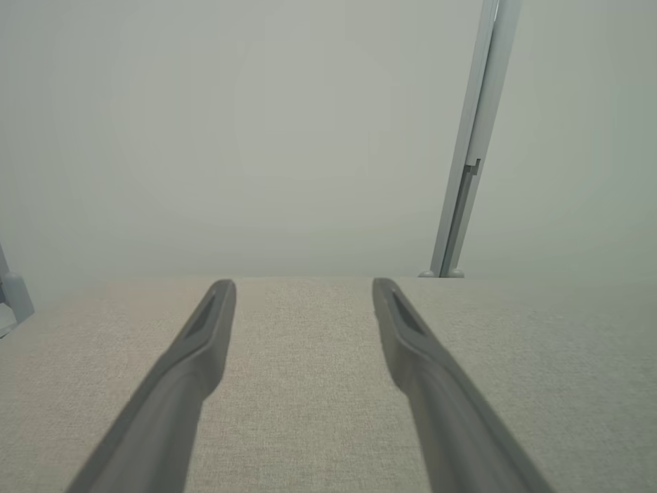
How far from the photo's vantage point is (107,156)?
0.653 m

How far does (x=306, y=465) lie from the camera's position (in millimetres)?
225

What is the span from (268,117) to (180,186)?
228 mm

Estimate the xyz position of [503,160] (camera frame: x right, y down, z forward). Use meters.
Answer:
(0.374, -0.184, 0.762)

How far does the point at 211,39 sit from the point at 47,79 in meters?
0.306

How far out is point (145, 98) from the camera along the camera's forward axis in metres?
0.627

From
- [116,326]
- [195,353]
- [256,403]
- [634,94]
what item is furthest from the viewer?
[634,94]

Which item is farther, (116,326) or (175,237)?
(175,237)

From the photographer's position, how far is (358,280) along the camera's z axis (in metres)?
0.500

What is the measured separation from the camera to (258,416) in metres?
0.257

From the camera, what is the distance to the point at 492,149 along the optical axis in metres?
0.752

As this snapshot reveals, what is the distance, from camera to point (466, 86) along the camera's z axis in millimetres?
695

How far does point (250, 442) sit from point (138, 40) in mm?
676

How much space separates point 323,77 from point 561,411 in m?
0.622

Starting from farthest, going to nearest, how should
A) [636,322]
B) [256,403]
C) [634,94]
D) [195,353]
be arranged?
[634,94]
[636,322]
[256,403]
[195,353]

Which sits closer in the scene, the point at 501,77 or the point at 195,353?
the point at 195,353

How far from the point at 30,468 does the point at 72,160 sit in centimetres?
62.1

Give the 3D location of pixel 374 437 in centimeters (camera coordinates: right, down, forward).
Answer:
(3.4, 14.2, 24.9)

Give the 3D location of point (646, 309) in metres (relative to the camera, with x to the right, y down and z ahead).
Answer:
(0.431, 0.085, 0.468)

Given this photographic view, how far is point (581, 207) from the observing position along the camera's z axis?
2.658 feet

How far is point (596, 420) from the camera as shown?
0.903ft

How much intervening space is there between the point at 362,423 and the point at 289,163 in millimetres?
553

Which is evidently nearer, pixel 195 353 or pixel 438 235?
pixel 195 353
